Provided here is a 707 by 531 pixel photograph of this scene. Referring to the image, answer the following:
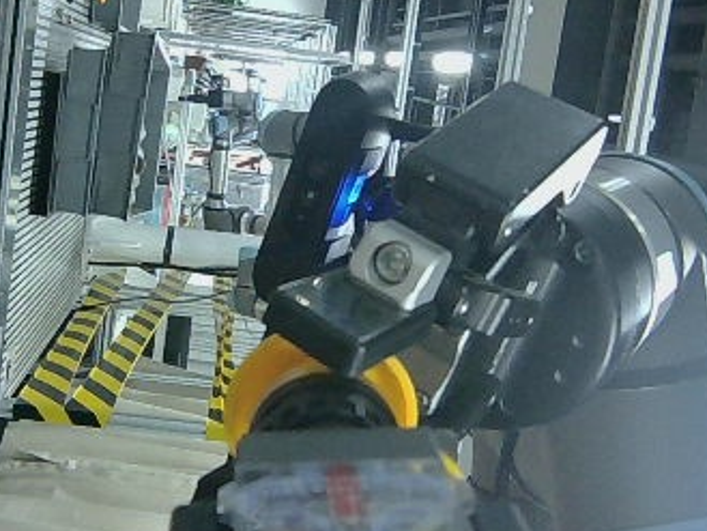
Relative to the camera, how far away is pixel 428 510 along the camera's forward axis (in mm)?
144

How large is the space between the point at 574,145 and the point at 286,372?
88 millimetres

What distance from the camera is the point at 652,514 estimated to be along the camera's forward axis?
1.367 feet

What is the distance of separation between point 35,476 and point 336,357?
2.500 meters

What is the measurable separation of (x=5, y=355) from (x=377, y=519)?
6.373 feet

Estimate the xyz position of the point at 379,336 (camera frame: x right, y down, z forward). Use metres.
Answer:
(0.005, 0.013, 0.189)

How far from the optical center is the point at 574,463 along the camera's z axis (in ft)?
1.384

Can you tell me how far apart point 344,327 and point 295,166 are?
168 millimetres

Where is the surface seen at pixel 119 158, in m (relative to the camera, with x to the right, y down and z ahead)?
(-0.504, -0.231, 2.103)

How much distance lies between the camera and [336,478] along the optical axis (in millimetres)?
151

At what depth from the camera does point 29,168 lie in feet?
6.453

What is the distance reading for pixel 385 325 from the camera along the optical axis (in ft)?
0.631

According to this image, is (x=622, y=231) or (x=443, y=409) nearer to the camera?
(x=443, y=409)

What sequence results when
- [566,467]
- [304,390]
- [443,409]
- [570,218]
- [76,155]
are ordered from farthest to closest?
1. [76,155]
2. [566,467]
3. [570,218]
4. [443,409]
5. [304,390]

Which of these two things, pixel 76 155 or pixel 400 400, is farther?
pixel 76 155

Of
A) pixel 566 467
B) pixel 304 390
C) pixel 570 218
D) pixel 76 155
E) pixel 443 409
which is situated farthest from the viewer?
pixel 76 155

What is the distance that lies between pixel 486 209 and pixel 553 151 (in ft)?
0.096

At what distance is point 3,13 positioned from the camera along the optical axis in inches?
71.20

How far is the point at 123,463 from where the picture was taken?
2.533 m

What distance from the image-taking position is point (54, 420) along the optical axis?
201.3 centimetres

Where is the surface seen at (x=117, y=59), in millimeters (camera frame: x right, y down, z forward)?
(-510, -446, 2100)

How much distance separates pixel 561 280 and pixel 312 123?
102mm
